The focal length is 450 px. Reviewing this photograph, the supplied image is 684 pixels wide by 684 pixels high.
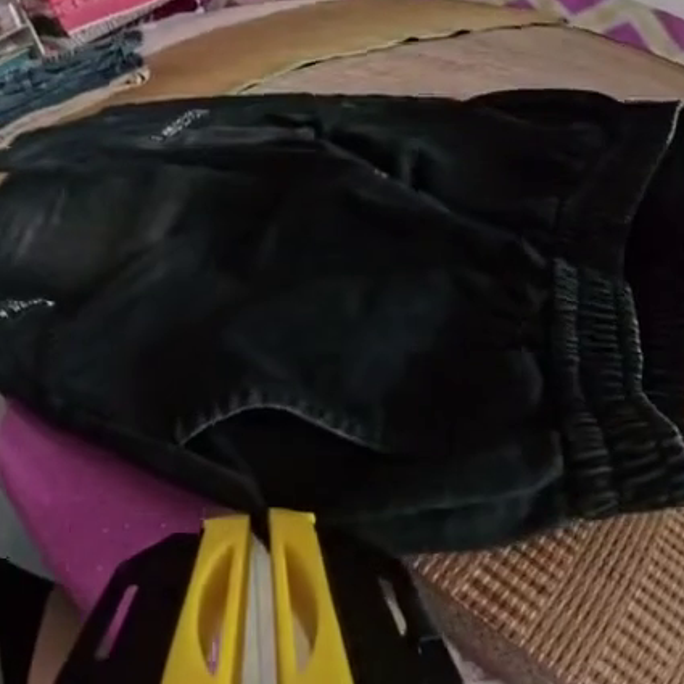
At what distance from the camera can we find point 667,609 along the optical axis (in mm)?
195

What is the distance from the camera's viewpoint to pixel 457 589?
21.2 cm

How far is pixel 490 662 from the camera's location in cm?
18.7

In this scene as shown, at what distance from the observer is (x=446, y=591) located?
211 mm

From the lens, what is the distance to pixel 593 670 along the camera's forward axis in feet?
0.579

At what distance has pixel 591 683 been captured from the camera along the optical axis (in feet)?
0.564

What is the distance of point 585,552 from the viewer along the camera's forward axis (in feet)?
0.725

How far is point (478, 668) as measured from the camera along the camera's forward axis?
188 millimetres

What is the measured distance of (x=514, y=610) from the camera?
7.96 inches
